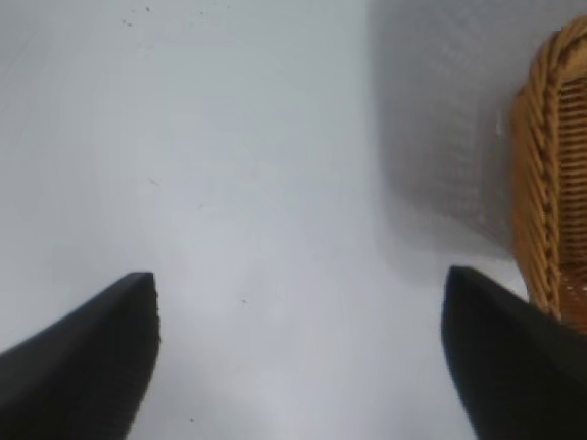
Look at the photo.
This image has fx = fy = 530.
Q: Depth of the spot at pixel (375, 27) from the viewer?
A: 321 millimeters.
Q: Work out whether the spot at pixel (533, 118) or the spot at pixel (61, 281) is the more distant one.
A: The spot at pixel (61, 281).
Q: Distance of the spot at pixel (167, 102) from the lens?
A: 324 millimeters.
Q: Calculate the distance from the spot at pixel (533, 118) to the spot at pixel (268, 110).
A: 153 millimeters.
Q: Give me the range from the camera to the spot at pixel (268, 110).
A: 328 millimeters.
